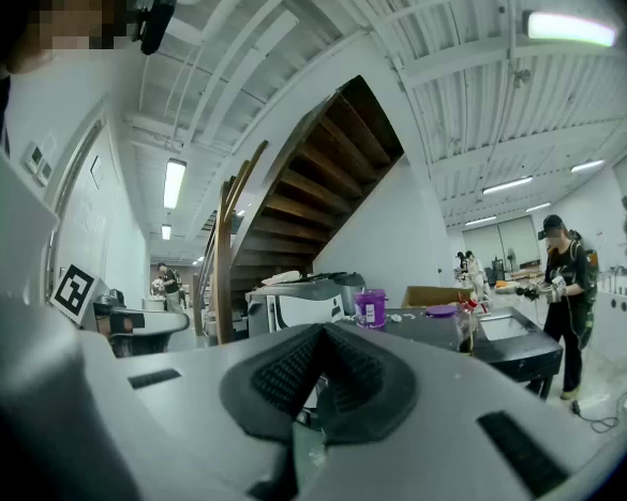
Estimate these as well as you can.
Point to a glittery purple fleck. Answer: I can't answer that: there isn't a glittery purple fleck in the photo.
